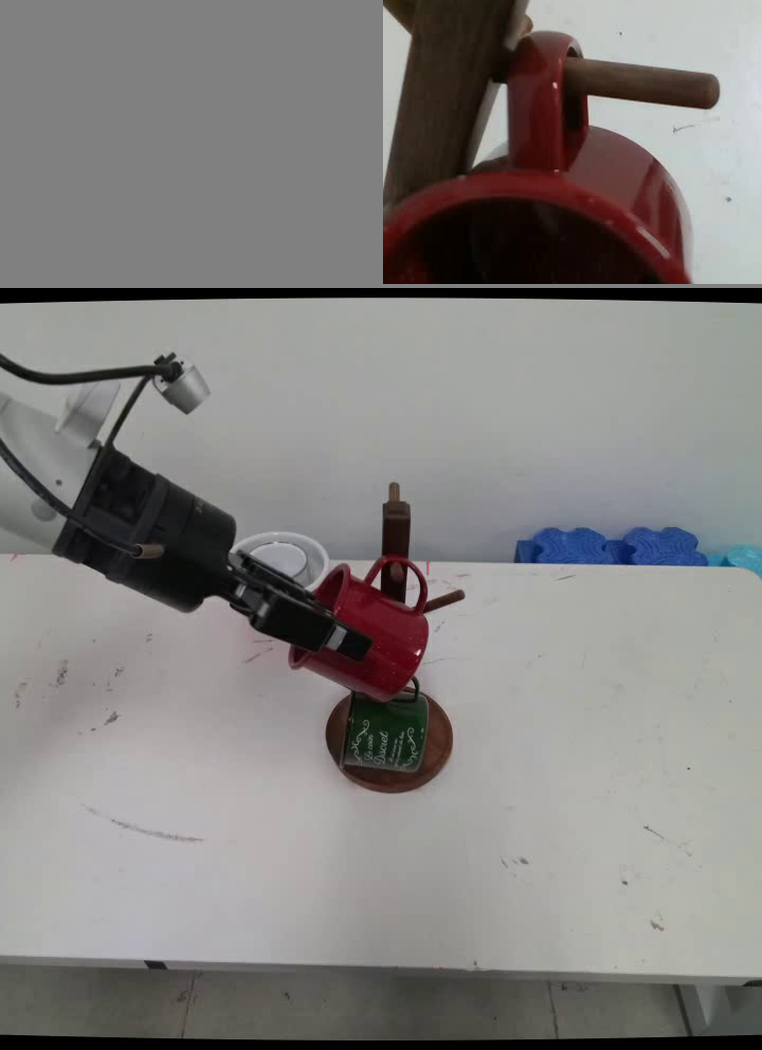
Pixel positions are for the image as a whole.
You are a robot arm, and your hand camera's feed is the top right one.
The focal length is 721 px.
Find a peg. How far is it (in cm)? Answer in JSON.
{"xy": [639, 81], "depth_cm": 19.2}
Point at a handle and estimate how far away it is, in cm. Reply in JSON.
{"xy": [546, 99], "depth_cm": 18.3}
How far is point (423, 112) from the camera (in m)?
0.22
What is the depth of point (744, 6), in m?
0.69
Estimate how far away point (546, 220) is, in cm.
24.4
